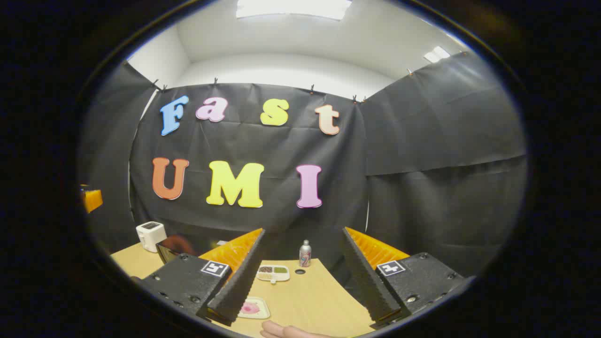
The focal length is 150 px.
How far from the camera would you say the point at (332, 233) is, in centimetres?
Estimated at 96 centimetres.
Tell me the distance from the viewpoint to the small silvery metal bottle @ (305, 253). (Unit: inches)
Around 27 inches.
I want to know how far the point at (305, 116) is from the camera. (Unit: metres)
1.00 metres, roughly.
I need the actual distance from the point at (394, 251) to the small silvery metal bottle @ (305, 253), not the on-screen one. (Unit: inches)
Estimated: 29 inches.
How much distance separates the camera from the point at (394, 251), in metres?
0.08 metres or so.
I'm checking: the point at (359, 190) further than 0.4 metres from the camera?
yes
